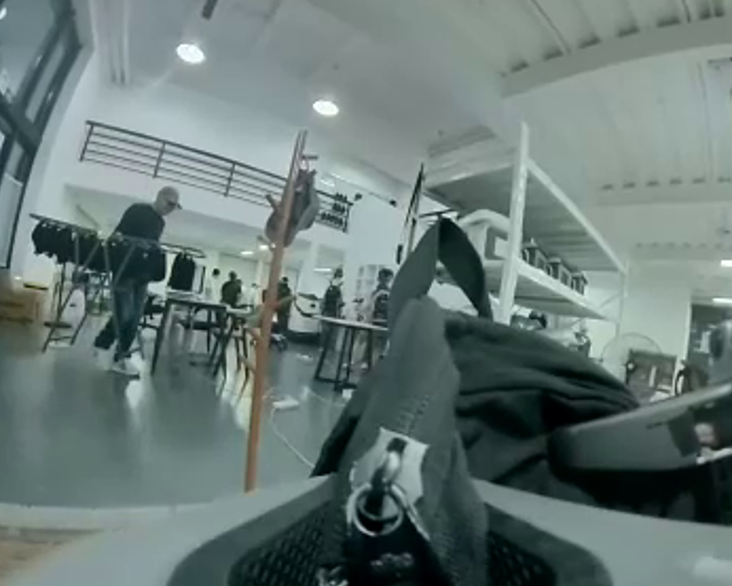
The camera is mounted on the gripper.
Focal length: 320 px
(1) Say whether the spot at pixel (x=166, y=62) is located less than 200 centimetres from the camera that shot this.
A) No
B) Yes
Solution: A
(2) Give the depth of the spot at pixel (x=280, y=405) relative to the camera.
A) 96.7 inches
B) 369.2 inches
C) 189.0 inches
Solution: A
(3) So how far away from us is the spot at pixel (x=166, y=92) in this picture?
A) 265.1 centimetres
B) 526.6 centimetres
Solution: B
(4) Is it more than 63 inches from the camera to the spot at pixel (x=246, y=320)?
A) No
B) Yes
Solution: B
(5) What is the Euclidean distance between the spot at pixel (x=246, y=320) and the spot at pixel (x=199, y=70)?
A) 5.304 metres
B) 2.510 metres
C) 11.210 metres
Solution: A
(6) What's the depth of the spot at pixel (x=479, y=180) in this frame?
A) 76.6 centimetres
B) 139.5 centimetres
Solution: B
